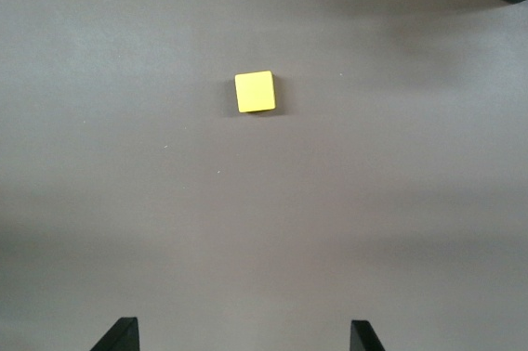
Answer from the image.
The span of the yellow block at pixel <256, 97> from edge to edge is 2.0 in.
